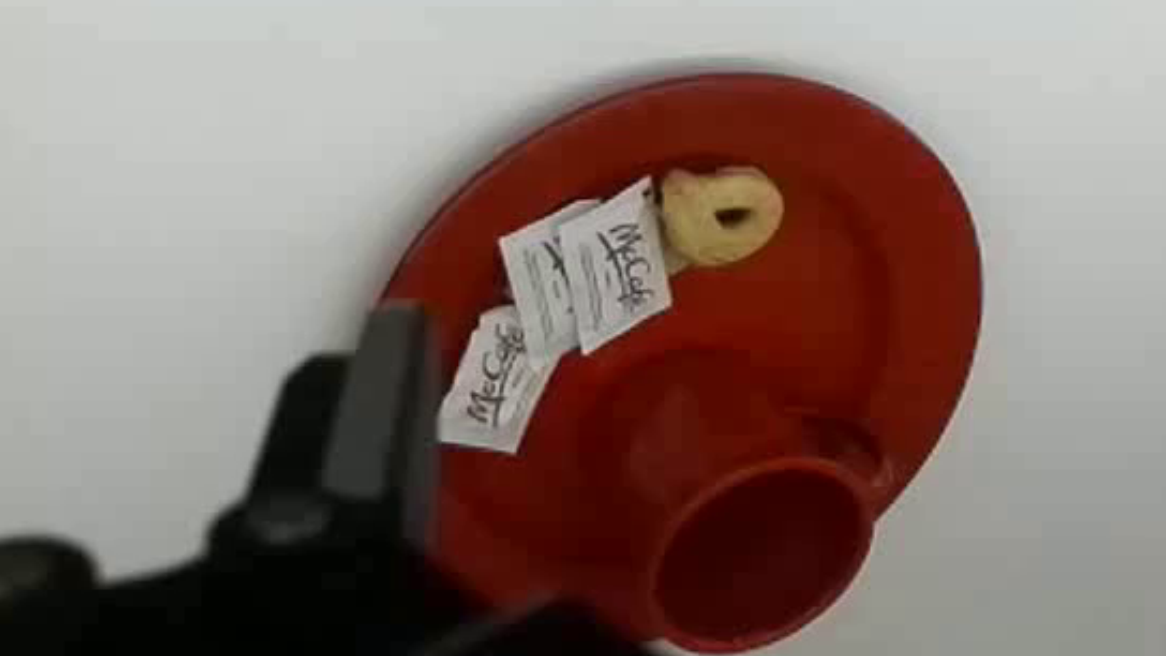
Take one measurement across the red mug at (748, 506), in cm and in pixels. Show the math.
Actual size ≈ 11.2 cm
Edge pixels: (705, 351), (785, 635)
Size in the image = sqrt((785 - 705)^2 + (635 - 351)^2) = 295 px
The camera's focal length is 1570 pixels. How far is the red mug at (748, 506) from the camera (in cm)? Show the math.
Distance from the camera = focal length * actual size / size in the image = 1570 * 11.2 / 295 = 59.6 cm
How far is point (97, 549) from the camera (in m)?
0.579
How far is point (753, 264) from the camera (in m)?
0.605
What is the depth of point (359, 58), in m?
0.525
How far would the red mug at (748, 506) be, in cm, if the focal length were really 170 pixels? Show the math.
Distance from the camera = focal length * actual size / size in the image = 170 * 11.2 / 295 = 6.5 cm
